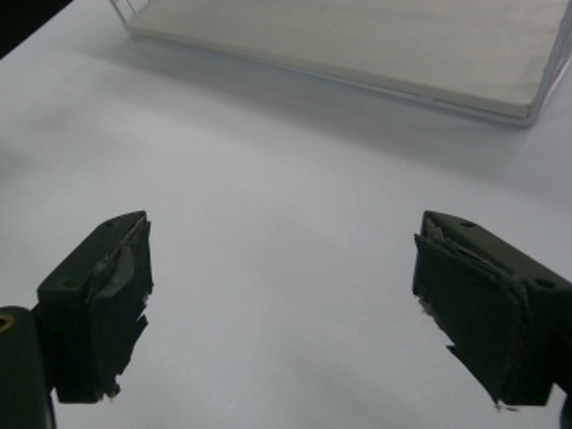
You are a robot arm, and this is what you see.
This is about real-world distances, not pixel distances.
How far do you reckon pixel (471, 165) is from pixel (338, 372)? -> About 13.5 cm
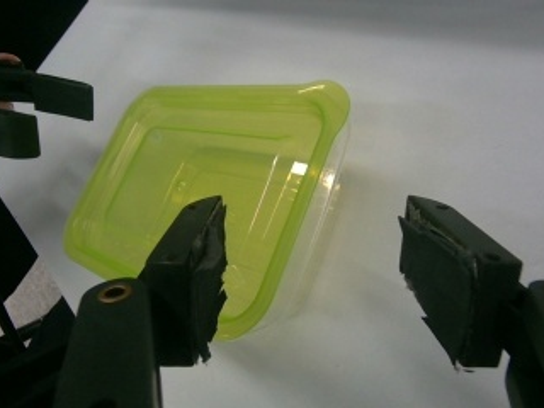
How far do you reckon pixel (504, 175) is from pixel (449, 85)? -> About 5.6 cm
